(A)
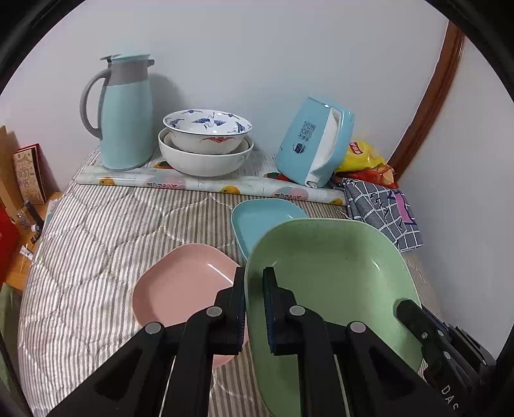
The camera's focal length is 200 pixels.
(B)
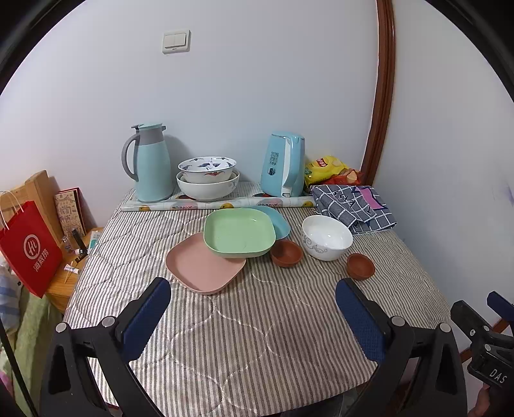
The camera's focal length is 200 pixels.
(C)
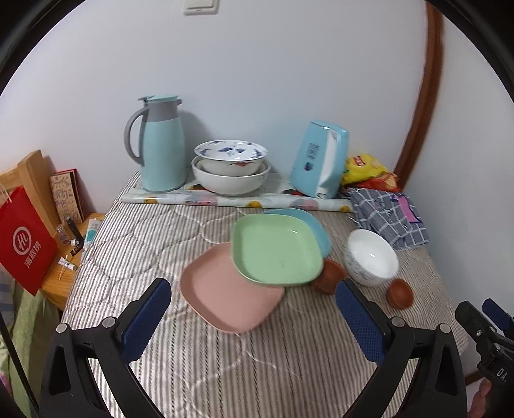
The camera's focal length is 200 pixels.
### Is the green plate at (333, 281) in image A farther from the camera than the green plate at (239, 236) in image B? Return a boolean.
false

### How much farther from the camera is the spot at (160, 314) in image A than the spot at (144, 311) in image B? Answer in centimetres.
13.0cm

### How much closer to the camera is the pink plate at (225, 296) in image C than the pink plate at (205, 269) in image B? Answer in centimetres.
8.5cm

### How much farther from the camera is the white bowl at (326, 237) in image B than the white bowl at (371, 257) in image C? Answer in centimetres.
9.9cm

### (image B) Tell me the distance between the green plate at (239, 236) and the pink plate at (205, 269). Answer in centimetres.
10.2cm

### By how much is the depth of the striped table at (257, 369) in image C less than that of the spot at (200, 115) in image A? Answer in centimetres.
19.1cm

